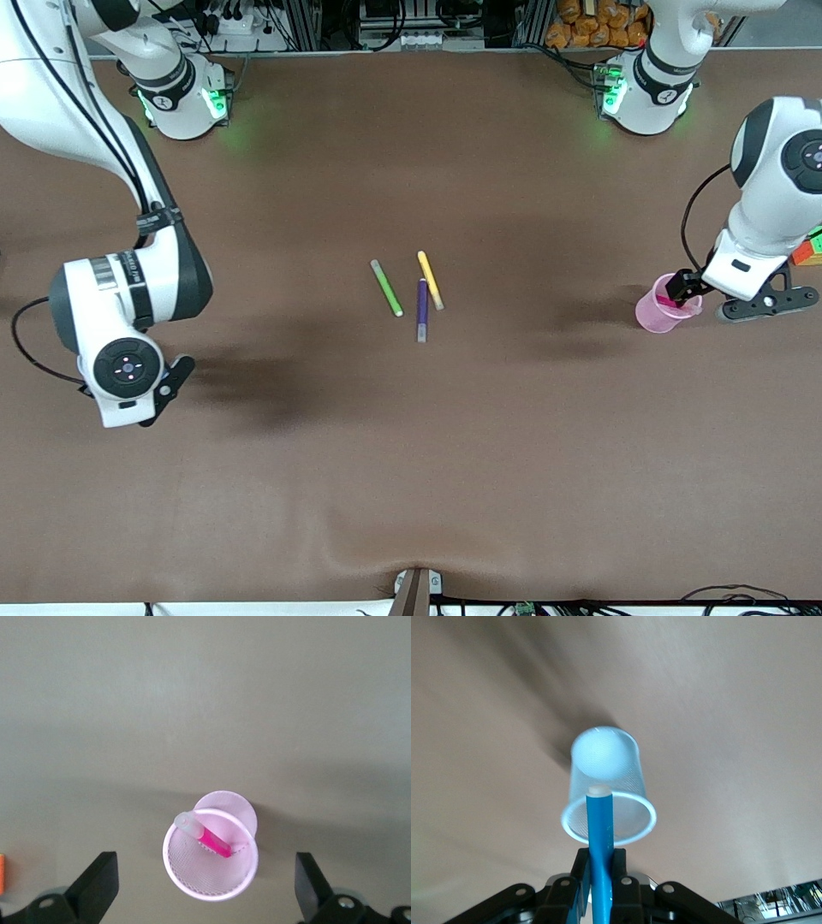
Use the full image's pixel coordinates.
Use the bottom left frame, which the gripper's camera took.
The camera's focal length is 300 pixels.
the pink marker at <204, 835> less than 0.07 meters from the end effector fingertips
no
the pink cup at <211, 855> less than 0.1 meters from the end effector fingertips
no
